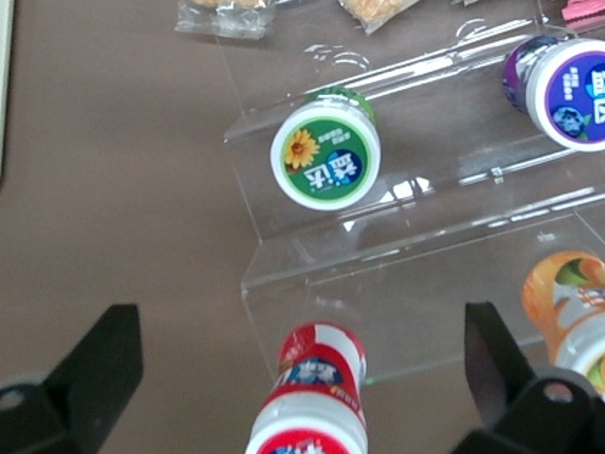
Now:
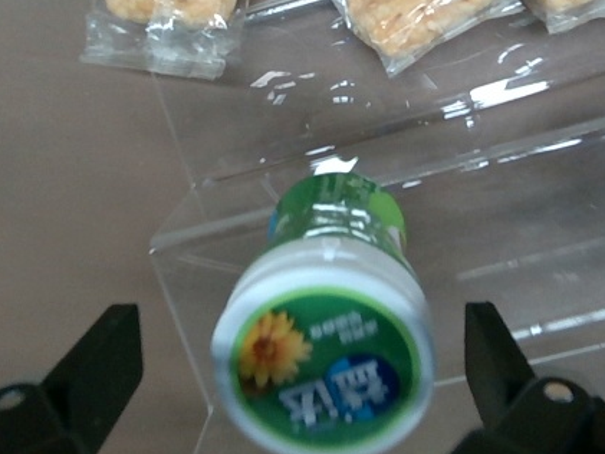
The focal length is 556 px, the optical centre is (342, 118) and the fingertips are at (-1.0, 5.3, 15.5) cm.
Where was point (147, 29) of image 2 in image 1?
[217, 9]
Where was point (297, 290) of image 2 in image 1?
[311, 118]
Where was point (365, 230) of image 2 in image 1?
[345, 101]
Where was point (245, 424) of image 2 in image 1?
[288, 189]
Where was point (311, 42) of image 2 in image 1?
[318, 17]
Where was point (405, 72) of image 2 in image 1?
[378, 33]
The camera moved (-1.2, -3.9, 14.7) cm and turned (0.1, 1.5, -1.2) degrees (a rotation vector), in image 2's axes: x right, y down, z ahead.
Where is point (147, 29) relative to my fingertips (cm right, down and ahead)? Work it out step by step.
Same point in image 1: (217, 9)
Lens distortion: small
With the camera's turn undone = (217, 9) rotated by (-0.1, -1.5, 1.2) degrees = (204, 7)
Shift in x = 204 - 147 = 57 px
Pixels from centre = 204 - 342 = -138 px
Depth = (focal length * move right - pixels from centre * move ahead) / shift = (556 * (-1.2) - (-138) * 14.7) / 57 = (-667.2 - (-2028.6)) / 57 = 1361.4 / 57 = 23.9 cm
Right of the camera = (x - centre x) * depth / focal length = (147 - 342) * 23.9 / 556 = -8.4 cm
Down from the camera = (y - centre y) * depth / focal length = (29 - 118) * 23.9 / 556 = -3.8 cm
From the fingertips = (right, down, depth) - fingertips = (-8.4, -3.8, 23.9) - (-1.0, 5.3, 15.5) = (-7.4, -9.1, 8.4) cm
Between the fingers? no
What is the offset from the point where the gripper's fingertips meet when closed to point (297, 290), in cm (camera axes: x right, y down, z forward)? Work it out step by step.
Same point in image 1: (311, 118)
Lens distortion: small
With the camera's turn undone = (311, 118) rotated by (-0.1, -1.5, 1.2) degrees = (296, 118)
Shift in y = 118 - 290 = -172 px
Pixels from centre = 118 - 118 = 0 px
Depth = (focal length * move down - pixels from centre * move ahead) / shift = (556 * (-3.9) - 0 * 14.7) / (-172) = (-2168.4 - 0) / (-172) = -2168.4 / (-172) = 12.6 cm
Right of the camera = (x - centre x) * depth / focal length = (297 - 342) * 12.6 / 556 = -1.0 cm
Down from the camera = (y - centre y) * depth / focal length = (290 - 118) * 12.6 / 556 = 3.9 cm
From the fingertips = (right, down, depth) - fingertips = (-1.0, 3.9, 12.6) - (-1.0, 5.3, 15.5) = (0.0, -1.4, -2.9) cm
Between the fingers? maybe
